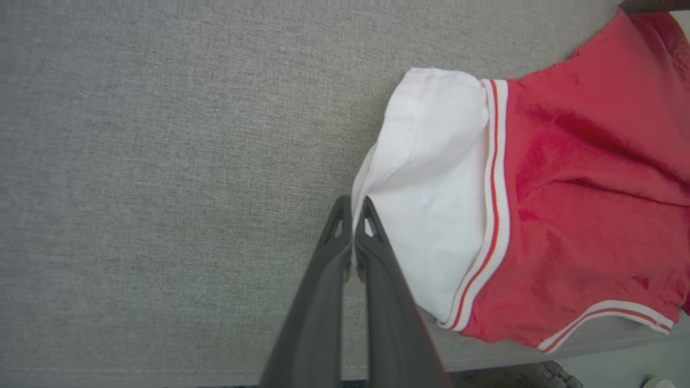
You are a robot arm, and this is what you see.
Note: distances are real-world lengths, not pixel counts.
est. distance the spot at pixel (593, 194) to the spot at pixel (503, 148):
4 inches
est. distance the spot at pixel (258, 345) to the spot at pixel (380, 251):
4 inches
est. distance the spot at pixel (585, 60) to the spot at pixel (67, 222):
14 inches
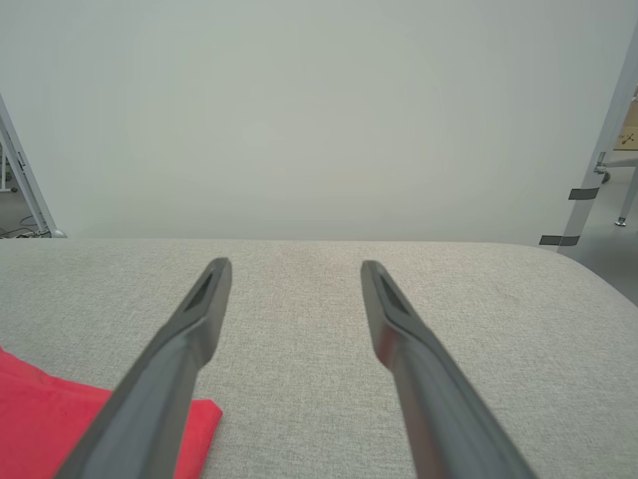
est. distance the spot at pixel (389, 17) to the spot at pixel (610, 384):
21 inches
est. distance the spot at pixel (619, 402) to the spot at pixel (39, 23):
39 inches
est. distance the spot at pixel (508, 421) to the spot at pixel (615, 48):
22 inches
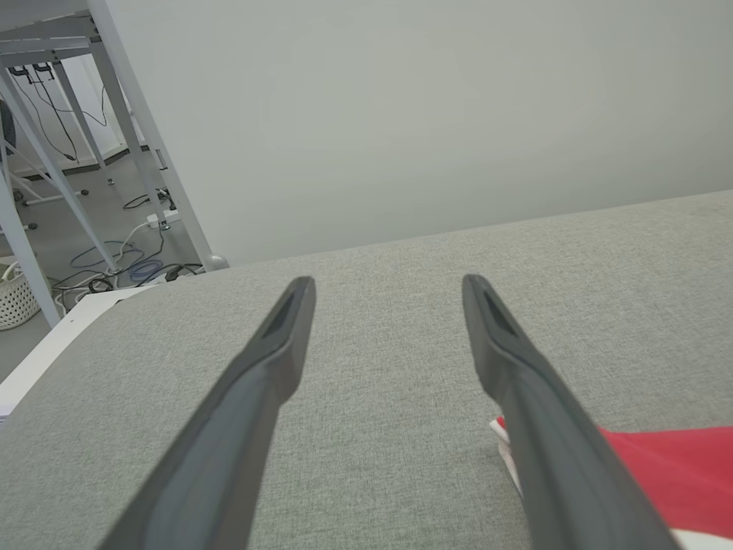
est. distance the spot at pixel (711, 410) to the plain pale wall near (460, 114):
19 inches
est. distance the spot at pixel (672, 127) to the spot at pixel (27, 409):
35 inches
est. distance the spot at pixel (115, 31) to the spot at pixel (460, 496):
27 inches
